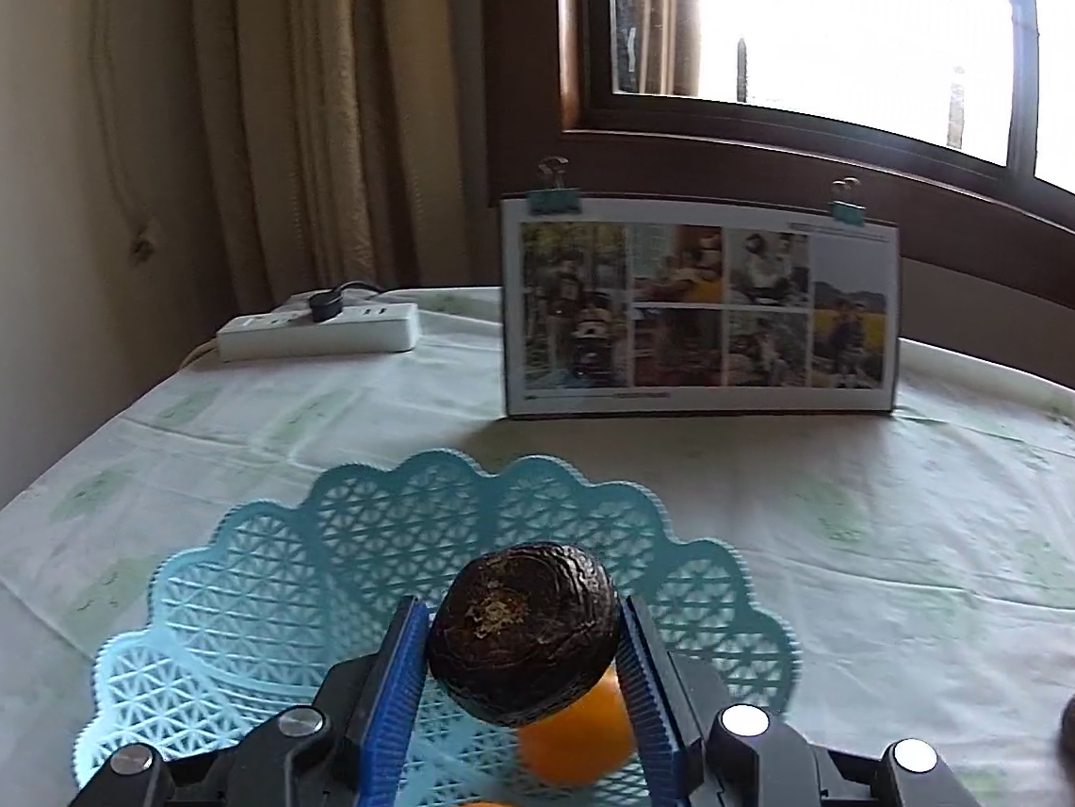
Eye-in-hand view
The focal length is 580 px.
**Question:** Were the dark wrinkled passion fruit at (526,622) swapped with the white power strip, would the dark wrinkled passion fruit at (526,622) move toward the left side of the frame?
**Answer:** yes

**Question:** Which side of the white power strip, right or left as the camera sees it, would you poke so that it slides closer to the dark wrinkled passion fruit at (526,622)?
**Answer:** left

**Question:** Pulling the blue lattice basket at (290,592) toward the side edge of the photo it's closest to: left or right?
**Answer:** left

**Question:** Moving at the same steady speed straight from the camera, which could the gripper reach first, the white power strip or the dark wrinkled passion fruit at (526,622)?
**Answer:** the dark wrinkled passion fruit

**Question:** With y measured upward from the image's bottom edge, is the y of the dark wrinkled passion fruit at (526,622) greater than the y of the white power strip?
**Answer:** no

**Question:** A shout from the camera bounces off each object. Which of the dark wrinkled passion fruit at (526,622) or the white power strip sends its echo back quicker?
**Answer:** the dark wrinkled passion fruit

